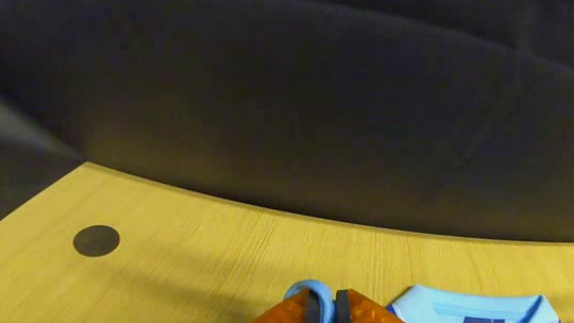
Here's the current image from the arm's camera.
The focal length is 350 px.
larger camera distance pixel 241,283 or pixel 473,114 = pixel 241,283
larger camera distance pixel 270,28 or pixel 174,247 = pixel 174,247
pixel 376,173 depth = 30.0 centimeters
